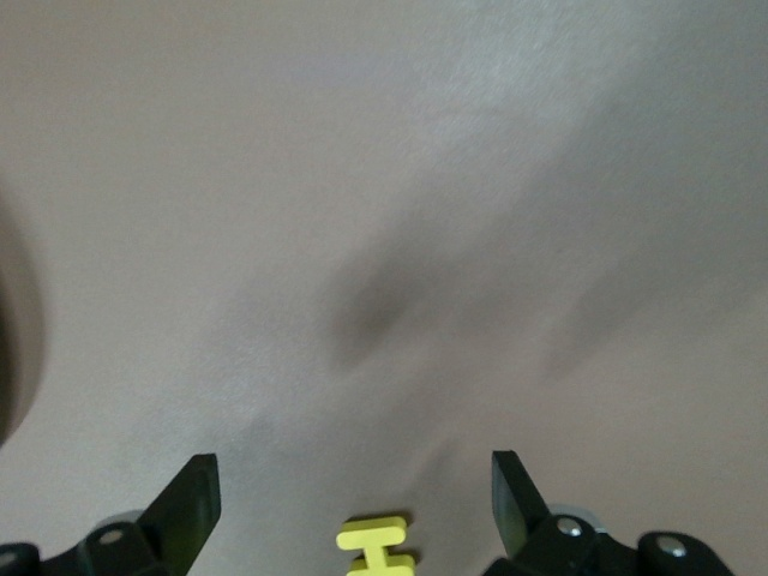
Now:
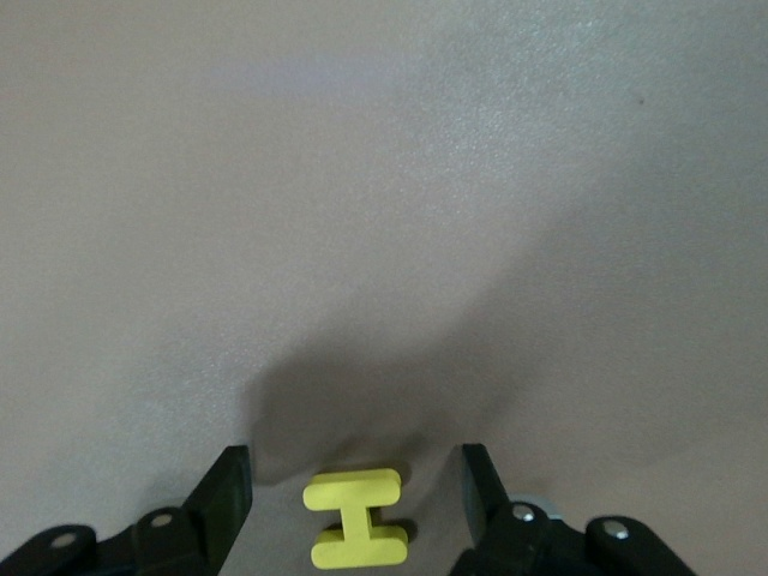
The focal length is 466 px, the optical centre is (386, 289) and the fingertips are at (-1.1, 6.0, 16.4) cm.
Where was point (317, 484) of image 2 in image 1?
[346, 530]
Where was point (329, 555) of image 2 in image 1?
out of view
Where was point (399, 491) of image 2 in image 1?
[404, 533]
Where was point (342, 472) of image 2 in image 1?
[364, 519]
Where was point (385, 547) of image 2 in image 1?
[398, 572]
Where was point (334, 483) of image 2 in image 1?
[358, 530]
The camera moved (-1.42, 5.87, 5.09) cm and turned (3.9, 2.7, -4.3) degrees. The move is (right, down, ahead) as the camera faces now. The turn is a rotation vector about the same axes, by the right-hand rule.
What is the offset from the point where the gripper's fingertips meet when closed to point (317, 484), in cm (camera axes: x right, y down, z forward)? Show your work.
Same point in image 1: (346, 530)
Lens distortion: small
Without the rotation = (346, 530) rotated by (-3.9, -2.7, 4.3) degrees = (302, 569)
Parallax in y = 569 − 484 = 85 px
Pixels from centre = 569 − 289 = 280 px
Depth = (focal length × move down − pixels from centre × move ahead) / parallax = (466 × 5.87 − 280 × 5.09) / 85 = (2735.42 − 1425.2) / 85 = 1310.22 / 85 = 15.4 cm
Right of the camera = (x − centre x) × depth / focal length = (317 − 386) × 15.4 / 466 = -2.3 cm
Down from the camera = (y − centre y) × depth / focal length = (484 − 289) × 15.4 / 466 = 6.4 cm
From the fingertips = (right, down, depth) − fingertips = (-2.3, 6.4, 15.4) − (-1.1, 6.0, 16.4) = (-1.2, 0.4, -1.0) cm
Would the fingertips close on that exact spot? yes
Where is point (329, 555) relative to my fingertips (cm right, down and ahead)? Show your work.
Same point in image 1: out of view, so can't triangulate
Depth ≈ 15.0 cm
Right of the camera = (x − centre x) × depth / focal length = (329 − 386) × 15.0 / 466 = -1.8 cm
Down from the camera = (y − centre y) × depth / focal length = (555 − 289) × 15.0 / 466 = 8.6 cm
From the fingertips = (right, down, depth) − fingertips = (-1.8, 8.6, 15.0) − (-1.1, 6.0, 16.4) = (-0.7, 2.6, -1.4) cm
Would the fingertips close on that exact spot? no
